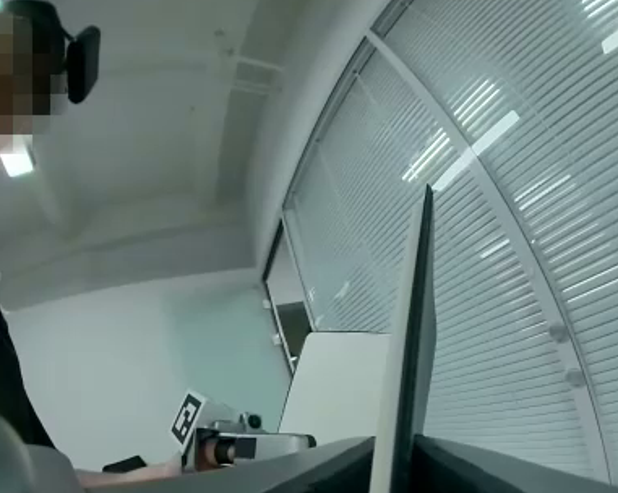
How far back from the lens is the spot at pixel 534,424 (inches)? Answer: About 12.0 in.
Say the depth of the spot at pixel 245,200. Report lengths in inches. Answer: About 124.0 in.
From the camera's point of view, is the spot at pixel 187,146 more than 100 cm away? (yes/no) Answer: Yes.
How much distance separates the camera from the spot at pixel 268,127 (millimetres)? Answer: About 2326 mm.
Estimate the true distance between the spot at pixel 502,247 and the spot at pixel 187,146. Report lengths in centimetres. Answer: About 297.3 cm.
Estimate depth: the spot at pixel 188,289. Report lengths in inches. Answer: About 102.1 in.
